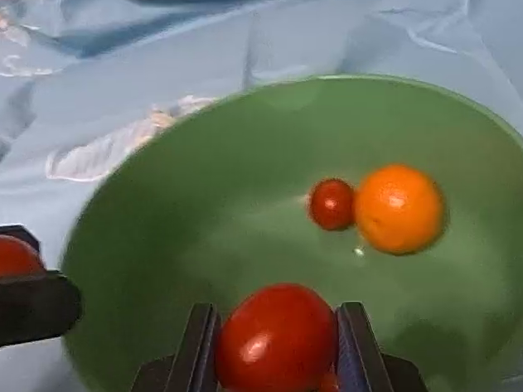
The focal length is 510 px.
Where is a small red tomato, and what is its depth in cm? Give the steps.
Pixel: (331, 196)
Endpoints: (331, 178), (331, 229)
Size in the image = 229 - 178 = 51 px
Actual size ≈ 2.9 cm
Distance = focal length · actual size / size in the image = 510 · 2.9 / 51 = 29.0 cm
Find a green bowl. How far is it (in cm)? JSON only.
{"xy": [203, 218], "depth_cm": 28.5}
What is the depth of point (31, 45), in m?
0.592
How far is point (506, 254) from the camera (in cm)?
21.7
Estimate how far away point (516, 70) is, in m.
0.371
